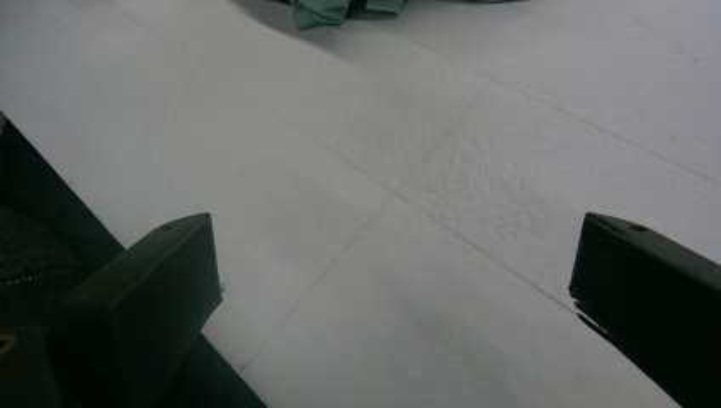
**Say the depth of point (96, 28). Report lengths in cm.**
27.6 cm

**Say the depth of point (446, 50). Report lengths in cm.**
22.8 cm

**Looking at this photo, what's the depth of point (563, 58) (cm)?**
21.4 cm

**Depth order question: does point (21, 33) come after point (691, 29) going away from the camera? Write 1 for yes and 0 for no.**
1

**What distance separates point (21, 33) from point (446, 50) (cm)?**
32.0 cm

